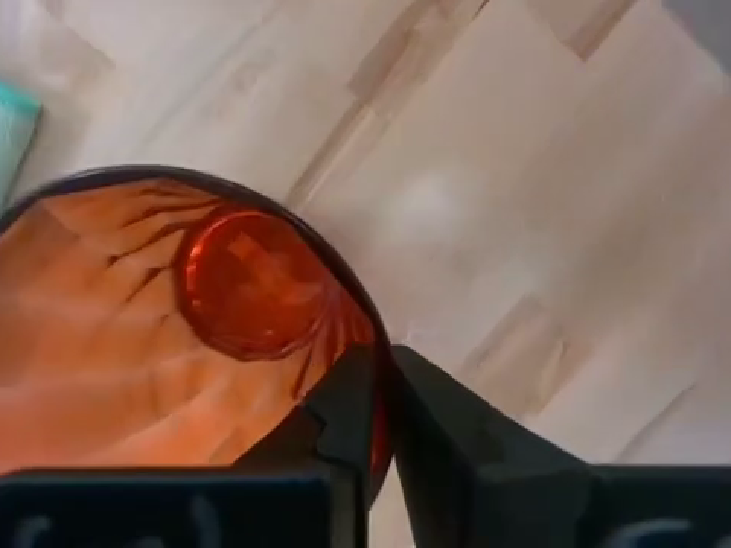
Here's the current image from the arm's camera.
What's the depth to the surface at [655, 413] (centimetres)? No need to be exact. 23
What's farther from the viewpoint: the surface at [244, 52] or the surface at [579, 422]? surface at [579, 422]
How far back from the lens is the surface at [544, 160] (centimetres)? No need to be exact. 20
